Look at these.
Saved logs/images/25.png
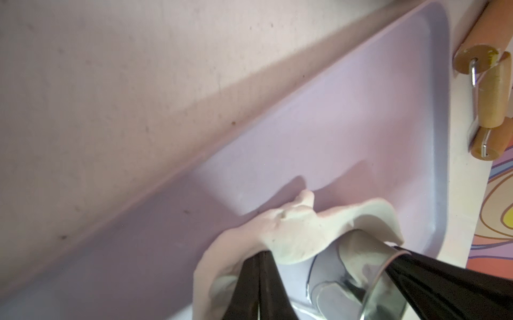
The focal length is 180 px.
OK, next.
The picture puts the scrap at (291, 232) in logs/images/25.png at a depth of 3.9 inches.
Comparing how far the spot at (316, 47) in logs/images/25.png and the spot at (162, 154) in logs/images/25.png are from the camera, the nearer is the spot at (162, 154) in logs/images/25.png.
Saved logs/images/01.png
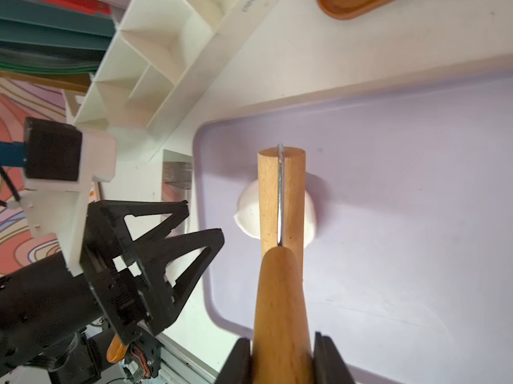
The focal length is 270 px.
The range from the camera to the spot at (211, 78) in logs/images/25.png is 2.8 inches.
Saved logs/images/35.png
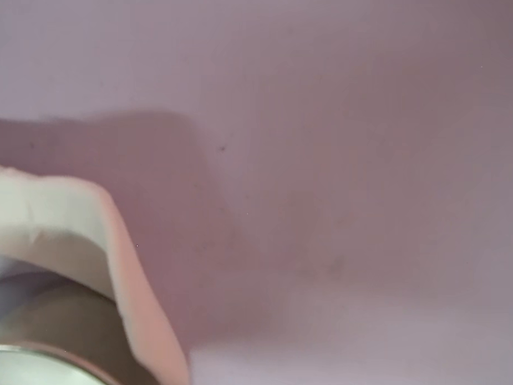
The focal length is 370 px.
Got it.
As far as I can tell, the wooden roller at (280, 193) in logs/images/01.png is 6.3 inches from the camera.
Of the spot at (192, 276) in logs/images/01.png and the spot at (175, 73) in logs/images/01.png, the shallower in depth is the spot at (192, 276) in logs/images/01.png.
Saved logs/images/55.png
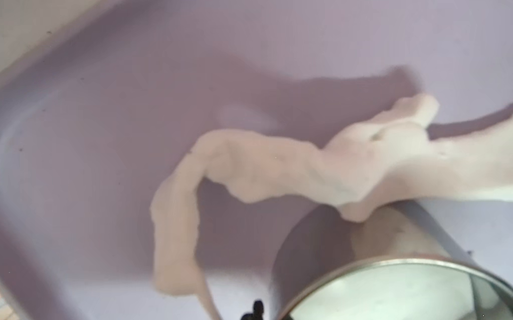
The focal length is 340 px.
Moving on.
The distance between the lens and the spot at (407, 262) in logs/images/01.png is 9.0 inches.
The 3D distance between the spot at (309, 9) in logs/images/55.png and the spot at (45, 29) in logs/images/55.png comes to 3.1 inches.
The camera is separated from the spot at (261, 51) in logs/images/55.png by 3.9 inches.
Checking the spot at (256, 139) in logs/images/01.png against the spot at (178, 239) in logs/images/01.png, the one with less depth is the spot at (178, 239) in logs/images/01.png.
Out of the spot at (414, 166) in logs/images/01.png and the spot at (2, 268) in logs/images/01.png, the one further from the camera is the spot at (2, 268) in logs/images/01.png.
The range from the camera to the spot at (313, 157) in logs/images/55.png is 4.0 inches.
